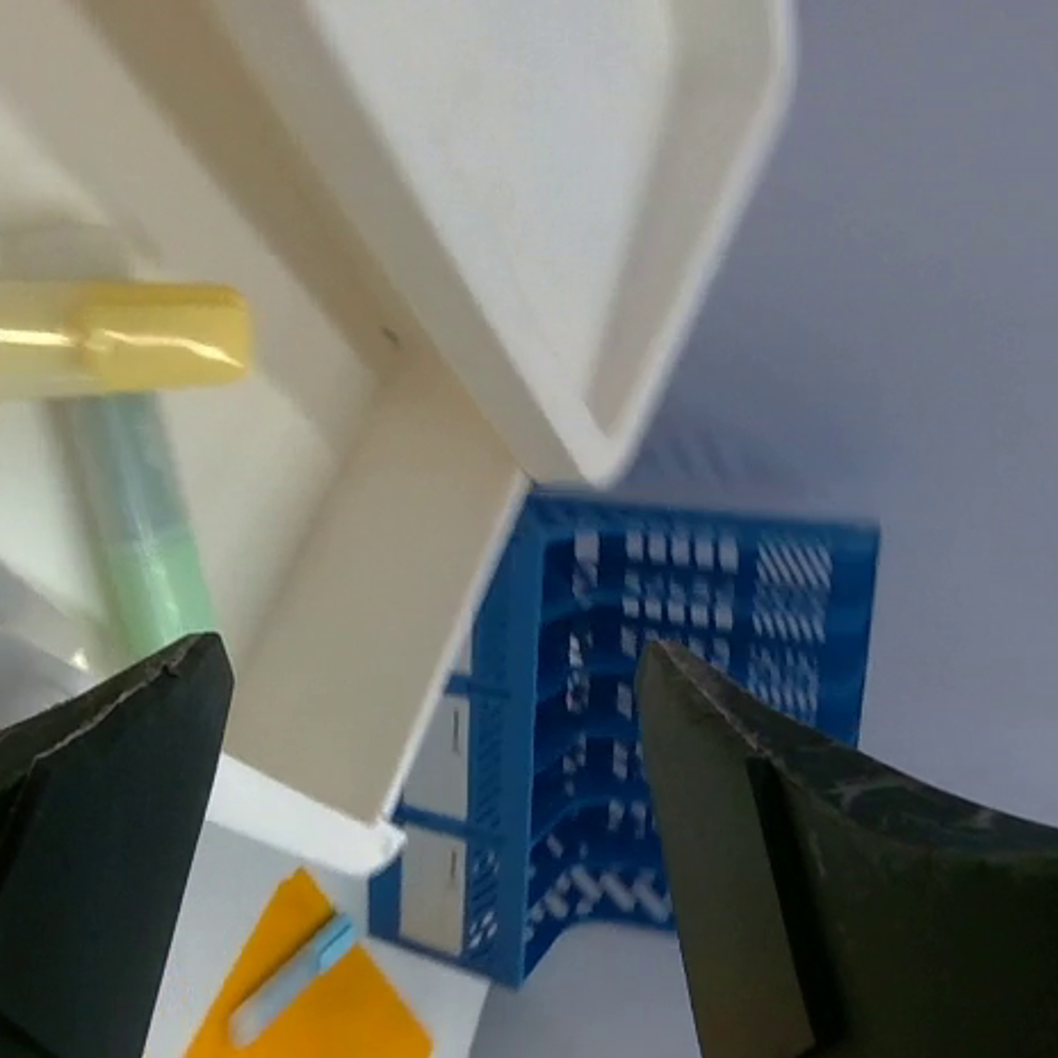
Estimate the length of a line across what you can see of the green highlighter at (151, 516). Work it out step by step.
Actual span ≈ 2.2 cm
Edges: (95, 532), (183, 508)
Span in the image = sqrt((183 - 95)^2 + (532 - 508)^2) = 91 px
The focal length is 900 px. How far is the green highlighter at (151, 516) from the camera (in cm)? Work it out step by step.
Depth = focal length * actual span / span in the image = 900 * 2.2 / 91 = 21.8 cm
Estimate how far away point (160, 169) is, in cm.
21.3
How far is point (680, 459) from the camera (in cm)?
73.9
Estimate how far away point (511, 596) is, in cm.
57.0
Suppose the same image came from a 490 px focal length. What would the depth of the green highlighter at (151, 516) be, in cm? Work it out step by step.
Depth = focal length * actual span / span in the image = 490 * 2.2 / 91 = 11.8 cm
